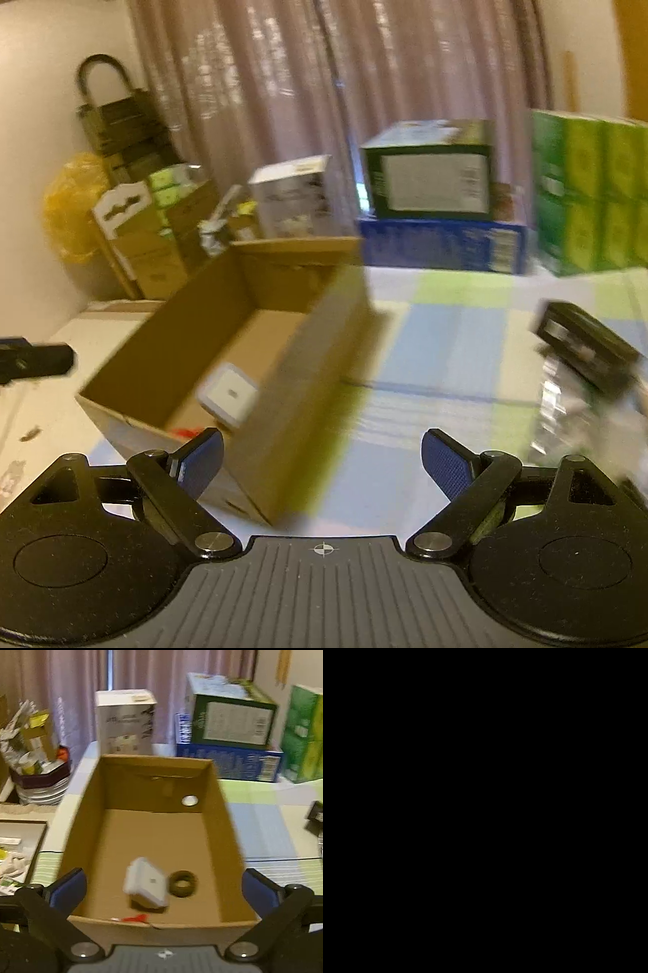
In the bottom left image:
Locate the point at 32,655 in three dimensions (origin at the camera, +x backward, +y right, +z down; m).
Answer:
(-1.307, -0.785, -0.936)

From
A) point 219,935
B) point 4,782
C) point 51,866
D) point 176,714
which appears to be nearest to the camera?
point 219,935

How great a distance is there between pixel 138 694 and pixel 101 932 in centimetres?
54.8

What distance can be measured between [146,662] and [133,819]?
1218 millimetres

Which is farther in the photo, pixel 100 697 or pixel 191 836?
pixel 100 697

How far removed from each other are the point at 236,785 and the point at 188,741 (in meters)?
0.165

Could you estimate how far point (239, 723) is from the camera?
0.593 meters

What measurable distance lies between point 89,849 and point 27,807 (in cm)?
66.5

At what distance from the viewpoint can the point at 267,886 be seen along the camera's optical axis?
0.109 m

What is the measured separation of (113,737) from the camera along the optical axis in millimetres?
619

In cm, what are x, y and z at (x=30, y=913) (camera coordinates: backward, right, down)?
(-7.5, -4.2, 3.2)

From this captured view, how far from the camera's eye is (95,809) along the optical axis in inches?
18.27

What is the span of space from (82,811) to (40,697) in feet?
4.847

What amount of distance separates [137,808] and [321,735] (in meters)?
0.529

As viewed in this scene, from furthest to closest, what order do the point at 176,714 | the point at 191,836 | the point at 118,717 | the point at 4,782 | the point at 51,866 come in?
the point at 4,782 > the point at 176,714 > the point at 118,717 > the point at 191,836 > the point at 51,866

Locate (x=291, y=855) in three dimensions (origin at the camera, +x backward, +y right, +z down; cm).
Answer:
(-49.1, 25.6, 8.9)

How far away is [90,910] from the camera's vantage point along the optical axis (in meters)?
0.380

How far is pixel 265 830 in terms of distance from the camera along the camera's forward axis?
54.6cm

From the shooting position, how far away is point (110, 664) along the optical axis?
1.383 m

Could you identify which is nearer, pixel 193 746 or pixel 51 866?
pixel 51 866

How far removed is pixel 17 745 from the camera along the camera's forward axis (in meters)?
1.049

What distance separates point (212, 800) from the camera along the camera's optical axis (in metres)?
0.483

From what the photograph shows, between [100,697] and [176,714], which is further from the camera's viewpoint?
[176,714]
